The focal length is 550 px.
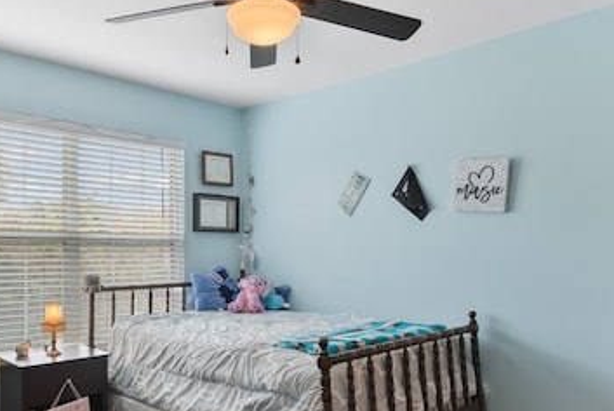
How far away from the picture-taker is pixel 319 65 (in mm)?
3620

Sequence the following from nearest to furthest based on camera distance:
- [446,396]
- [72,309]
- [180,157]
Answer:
[446,396]
[72,309]
[180,157]

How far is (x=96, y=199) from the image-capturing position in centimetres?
357

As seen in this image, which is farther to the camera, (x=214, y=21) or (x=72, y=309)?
(x=72, y=309)

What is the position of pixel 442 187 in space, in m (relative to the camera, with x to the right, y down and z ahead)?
(0.78, -0.09, 3.45)

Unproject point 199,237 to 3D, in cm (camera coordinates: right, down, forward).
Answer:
(-85, 25, 421)

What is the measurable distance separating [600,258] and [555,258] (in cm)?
20

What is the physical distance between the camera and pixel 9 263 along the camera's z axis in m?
3.08

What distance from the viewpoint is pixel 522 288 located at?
3.12 meters

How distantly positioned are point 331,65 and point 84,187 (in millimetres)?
1770

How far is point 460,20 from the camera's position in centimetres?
306

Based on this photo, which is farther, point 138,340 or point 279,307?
point 279,307

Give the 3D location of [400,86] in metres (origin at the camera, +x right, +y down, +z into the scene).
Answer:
(0.56, -0.73, 3.70)

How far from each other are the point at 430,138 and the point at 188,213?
1.81m

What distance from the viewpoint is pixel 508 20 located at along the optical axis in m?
3.10

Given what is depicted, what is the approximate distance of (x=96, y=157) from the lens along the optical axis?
3588 mm

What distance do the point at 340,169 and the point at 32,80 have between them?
2089 millimetres

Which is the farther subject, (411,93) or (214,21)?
(411,93)

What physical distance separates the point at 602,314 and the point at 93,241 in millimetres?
2945

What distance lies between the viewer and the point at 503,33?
3.28 metres

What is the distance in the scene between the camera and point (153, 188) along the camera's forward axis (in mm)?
3960

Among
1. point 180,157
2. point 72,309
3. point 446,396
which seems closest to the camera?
point 446,396

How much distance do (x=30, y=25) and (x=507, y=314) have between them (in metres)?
2.97
